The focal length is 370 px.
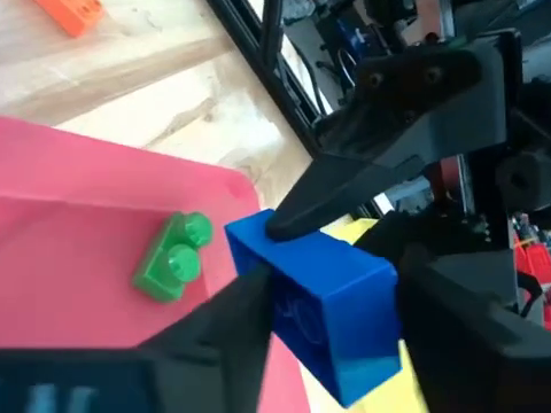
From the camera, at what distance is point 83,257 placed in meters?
0.243

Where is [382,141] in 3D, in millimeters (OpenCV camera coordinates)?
(35, -21, 118)

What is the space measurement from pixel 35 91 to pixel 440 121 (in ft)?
0.889

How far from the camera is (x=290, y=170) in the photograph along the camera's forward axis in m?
0.500

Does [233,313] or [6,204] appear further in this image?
[6,204]

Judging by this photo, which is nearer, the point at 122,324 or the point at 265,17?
the point at 122,324

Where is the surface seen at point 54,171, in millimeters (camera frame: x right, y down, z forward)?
(-126, -20, 217)

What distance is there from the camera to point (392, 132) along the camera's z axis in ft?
0.389

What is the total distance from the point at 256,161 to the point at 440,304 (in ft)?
1.257

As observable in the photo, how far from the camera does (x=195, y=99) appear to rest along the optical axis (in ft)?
1.319

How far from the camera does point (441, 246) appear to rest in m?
0.142

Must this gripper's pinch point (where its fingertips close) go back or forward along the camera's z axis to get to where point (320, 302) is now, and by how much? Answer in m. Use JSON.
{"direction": "back", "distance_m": 0.025}

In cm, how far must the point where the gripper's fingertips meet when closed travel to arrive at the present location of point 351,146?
4.3

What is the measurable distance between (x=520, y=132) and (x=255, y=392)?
5.05 inches

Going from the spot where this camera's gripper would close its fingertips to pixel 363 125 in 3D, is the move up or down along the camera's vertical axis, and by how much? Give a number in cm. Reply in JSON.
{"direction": "up", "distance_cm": 4.7}

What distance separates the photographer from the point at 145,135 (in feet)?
1.072

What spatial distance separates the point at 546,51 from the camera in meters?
0.150

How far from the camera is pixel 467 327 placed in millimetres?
64

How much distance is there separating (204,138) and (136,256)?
0.159m

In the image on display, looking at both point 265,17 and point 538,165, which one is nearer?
point 538,165

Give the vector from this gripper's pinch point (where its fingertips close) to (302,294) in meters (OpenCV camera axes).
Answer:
(-0.010, 0.002, -0.019)

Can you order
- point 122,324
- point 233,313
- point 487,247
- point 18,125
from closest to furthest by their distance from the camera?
point 233,313 → point 487,247 → point 18,125 → point 122,324

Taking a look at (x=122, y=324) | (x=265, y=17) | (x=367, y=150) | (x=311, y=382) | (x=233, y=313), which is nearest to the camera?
(x=233, y=313)

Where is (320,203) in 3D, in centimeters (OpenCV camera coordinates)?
(1.4, -0.1, 11.2)

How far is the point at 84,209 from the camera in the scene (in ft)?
0.843

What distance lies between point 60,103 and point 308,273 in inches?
10.35
